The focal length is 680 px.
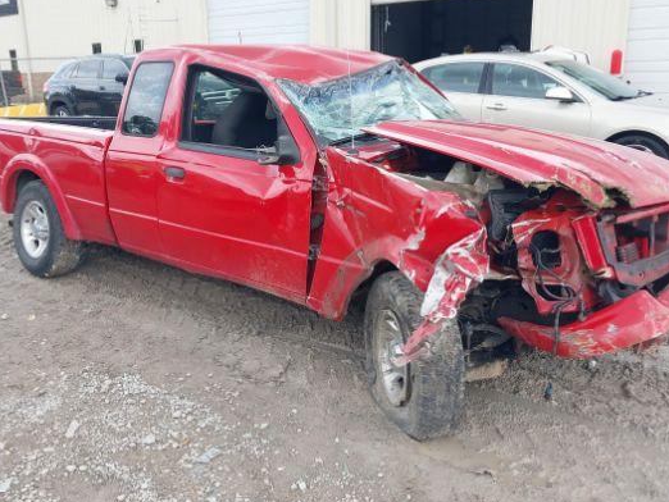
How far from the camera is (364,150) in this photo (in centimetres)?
377

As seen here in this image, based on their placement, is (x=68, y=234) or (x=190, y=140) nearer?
(x=190, y=140)

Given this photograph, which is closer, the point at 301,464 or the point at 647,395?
the point at 301,464

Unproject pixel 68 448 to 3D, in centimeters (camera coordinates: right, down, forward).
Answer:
(-132, 98, 334)

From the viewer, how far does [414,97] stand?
15.2ft

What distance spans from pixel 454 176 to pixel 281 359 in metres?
1.64

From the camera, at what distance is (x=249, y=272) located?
4.18 metres

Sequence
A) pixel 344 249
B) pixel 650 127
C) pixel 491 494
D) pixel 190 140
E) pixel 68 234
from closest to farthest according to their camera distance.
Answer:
pixel 491 494
pixel 344 249
pixel 190 140
pixel 68 234
pixel 650 127

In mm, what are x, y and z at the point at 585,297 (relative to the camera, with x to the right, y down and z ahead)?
(1118, 208, 3089)

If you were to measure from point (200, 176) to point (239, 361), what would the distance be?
3.92 feet

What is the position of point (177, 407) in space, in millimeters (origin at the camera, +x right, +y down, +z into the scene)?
(-861, 860, 3703)

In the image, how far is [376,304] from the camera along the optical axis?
352 centimetres

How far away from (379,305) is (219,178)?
136 centimetres

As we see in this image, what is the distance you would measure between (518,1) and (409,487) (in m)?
19.3

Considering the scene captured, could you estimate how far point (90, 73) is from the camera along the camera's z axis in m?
13.2

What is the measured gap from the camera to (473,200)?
3.27 meters

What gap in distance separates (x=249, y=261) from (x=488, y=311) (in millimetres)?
1499

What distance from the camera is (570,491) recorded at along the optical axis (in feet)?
10.00

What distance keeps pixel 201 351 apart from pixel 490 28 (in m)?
19.2

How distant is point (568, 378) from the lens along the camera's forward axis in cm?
400

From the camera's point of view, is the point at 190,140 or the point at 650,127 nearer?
the point at 190,140

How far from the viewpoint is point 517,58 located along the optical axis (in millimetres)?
8870

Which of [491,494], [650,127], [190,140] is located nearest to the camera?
[491,494]
